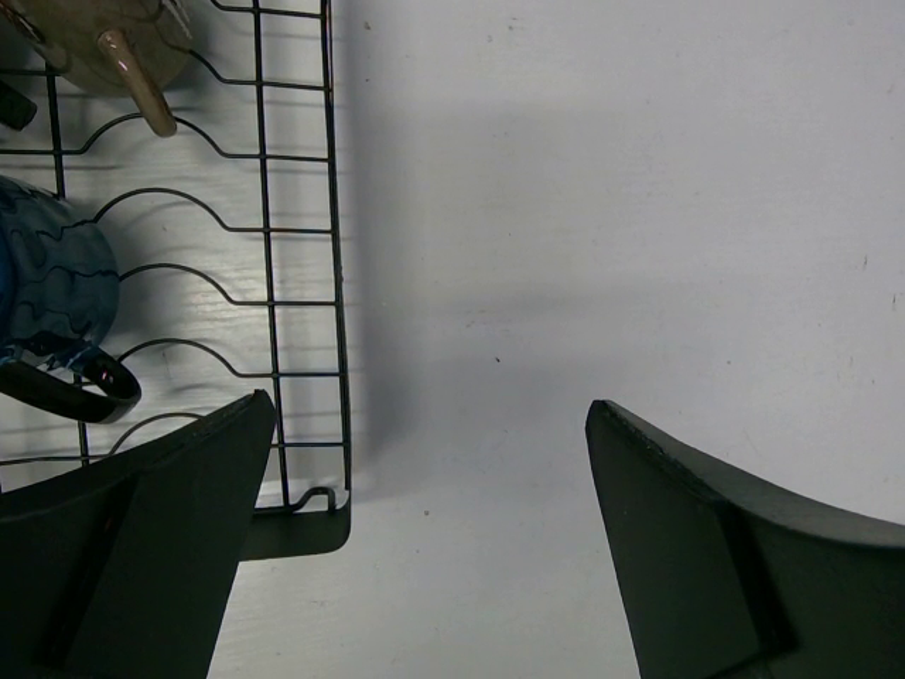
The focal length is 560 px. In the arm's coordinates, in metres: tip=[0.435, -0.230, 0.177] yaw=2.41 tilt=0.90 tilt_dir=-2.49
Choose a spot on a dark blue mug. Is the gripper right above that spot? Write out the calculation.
Dark blue mug: pixel (58, 265)
Spot straight below the gripper: (375, 374)
Gap right in the picture ~ -0.125 m
Gap up in the picture ~ 0.046 m
Picture right, in the arm's axes = (cos(yaw), sin(yaw)) = (cos(2.41), sin(2.41)) = (-0.744, 0.668)
Picture up, in the arm's axes = (-sin(yaw), cos(yaw)) = (-0.668, -0.744)
Move = gap right * picture right + gap up * picture up = -0.125 * (-0.744, 0.668) + 0.046 * (-0.668, -0.744) = (0.062, -0.118) m
Goal = tip + move = (0.435, -0.230) + (0.062, -0.118) = (0.497, -0.348) m
Length of the move = sqrt(0.062**2 + (-0.118)**2) = 0.133 m
Lined up (within 0.02 m)? 0.133 >= 0.02, so no
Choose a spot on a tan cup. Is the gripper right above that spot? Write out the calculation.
Tan cup: pixel (115, 48)
Spot straight below the gripper: (375, 374)
Gap right in the picture ~ -0.106 m
Gap up in the picture ~ 0.129 m
Picture right, in the arm's axes = (cos(yaw), sin(yaw)) = (cos(2.41), sin(2.41)) = (-0.744, 0.668)
Picture up, in the arm's axes = (-sin(yaw), cos(yaw)) = (-0.668, -0.744)
Move = gap right * picture right + gap up * picture up = -0.106 * (-0.744, 0.668) + 0.129 * (-0.668, -0.744) = (-0.007, -0.167) m
Goal = tip + move = (0.435, -0.230) + (-0.007, -0.167) = (0.428, -0.397) m
Length of the move = sqrt((-0.007)**2 + (-0.167)**2) = 0.167 m
Lined up (within 0.02 m)? 0.167 >= 0.02, so no
